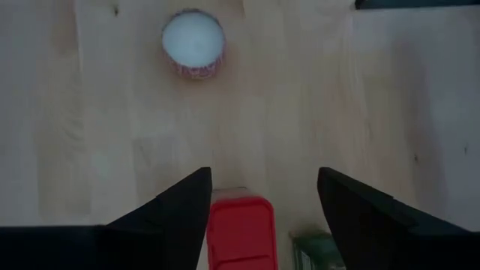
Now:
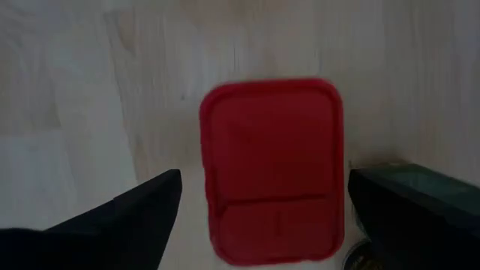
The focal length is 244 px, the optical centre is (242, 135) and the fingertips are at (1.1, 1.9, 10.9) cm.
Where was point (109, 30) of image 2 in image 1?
[134, 150]
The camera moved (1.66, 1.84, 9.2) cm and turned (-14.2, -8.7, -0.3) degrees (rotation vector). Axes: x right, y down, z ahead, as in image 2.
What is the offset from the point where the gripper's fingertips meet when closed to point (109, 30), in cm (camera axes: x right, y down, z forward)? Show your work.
Match in image 1: (134, 150)
Lens distortion: small
With the camera's turn undone = (134, 150) rotated by (14.2, 8.7, 0.3) degrees = (175, 89)
Parallax in x = 175 - 109 = 66 px
Pixels from centre = 175 - 242 = -67 px
Depth = (focal length * move right - pixels from centre * move ahead) / parallax = (244 * 1.66 - (-67) * 9.2) / 66 = (405.04 - (-616.4)) / 66 = 1021.44 / 66 = 15.5 cm
Right of the camera: about -8.6 cm
Down from the camera: about -6.8 cm
Offset = (right, down, depth) - fingertips = (-8.6, -6.8, 15.5) - (1.1, 1.9, 10.9) = (-9.7, -8.7, 4.6) cm
If I closed now, would that point be between the fingertips? no
